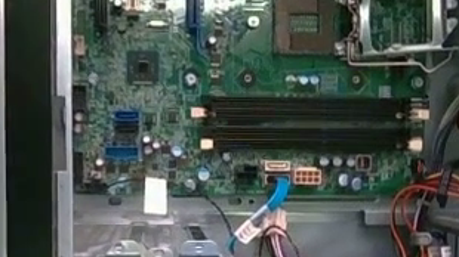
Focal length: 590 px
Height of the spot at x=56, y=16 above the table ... 16.7 cm
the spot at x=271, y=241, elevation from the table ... 1.7 cm
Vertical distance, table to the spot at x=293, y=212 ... 0.0 cm
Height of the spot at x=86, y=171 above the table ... 1.6 cm
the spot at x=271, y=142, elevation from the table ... 1.8 cm
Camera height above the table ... 41.7 cm
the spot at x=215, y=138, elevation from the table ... 1.8 cm
